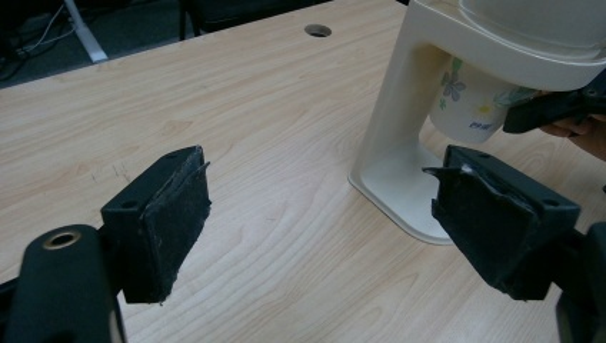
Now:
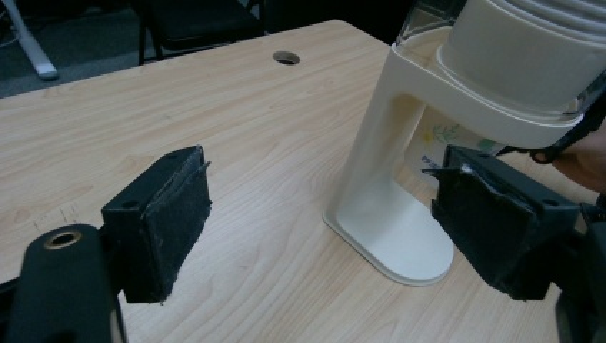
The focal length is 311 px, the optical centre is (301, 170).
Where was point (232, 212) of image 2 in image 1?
[262, 171]
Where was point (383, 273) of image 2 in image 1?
[406, 231]
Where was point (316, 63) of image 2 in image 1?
[348, 35]
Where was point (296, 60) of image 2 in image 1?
[328, 33]
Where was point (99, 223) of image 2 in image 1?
hidden
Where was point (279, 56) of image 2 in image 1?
[311, 29]
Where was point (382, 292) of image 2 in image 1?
[404, 248]
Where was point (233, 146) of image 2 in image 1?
[264, 113]
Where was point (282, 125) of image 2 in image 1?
[311, 93]
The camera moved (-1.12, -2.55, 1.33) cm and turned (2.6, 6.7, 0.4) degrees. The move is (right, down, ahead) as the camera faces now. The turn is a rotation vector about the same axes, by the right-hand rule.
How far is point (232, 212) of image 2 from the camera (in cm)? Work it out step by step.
Match in image 1: (262, 171)
Lens distortion: small
Without the rotation = (262, 171) rotated by (-2.6, -6.7, -0.4) degrees = (224, 186)
Shift in y = 186 − 212 = -26 px
Pixels from centre = 186 − 170 = 16 px
Depth = (focal length × move down − pixels from centre × move ahead) / shift = (311 × (-2.55) − 16 × 1.33) / (-26) = (-793.05 − 21.28) / (-26) = -814.33 / (-26) = 31.3 cm
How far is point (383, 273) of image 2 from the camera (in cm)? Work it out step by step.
Match in image 1: (406, 231)
Lens distortion: small
Without the rotation = (406, 231) rotated by (-2.6, -6.7, -0.4) degrees = (368, 243)
Shift in y = 243 − 273 = -30 px
Pixels from centre = 243 − 170 = 73 px
Depth = (focal length × move down − pixels from centre × move ahead) / shift = (311 × (-2.55) − 73 × 1.33) / (-30) = (-793.05 − 97.09) / (-30) = -890.14 / (-30) = 29.7 cm
